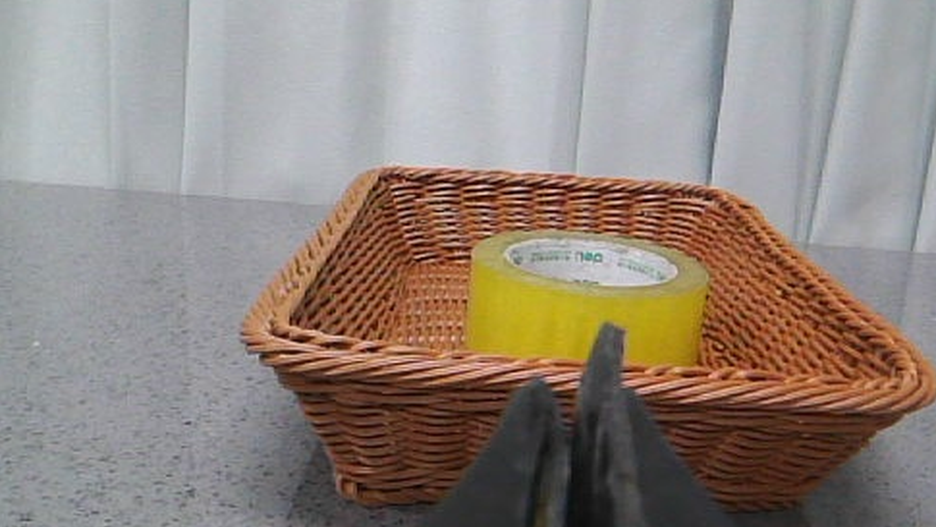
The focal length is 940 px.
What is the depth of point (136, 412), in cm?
39.3
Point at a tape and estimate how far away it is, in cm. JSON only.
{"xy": [547, 286], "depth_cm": 39.5}
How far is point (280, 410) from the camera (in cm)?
40.8
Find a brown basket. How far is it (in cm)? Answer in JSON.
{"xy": [782, 379], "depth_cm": 31.6}
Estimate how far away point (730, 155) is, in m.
0.792
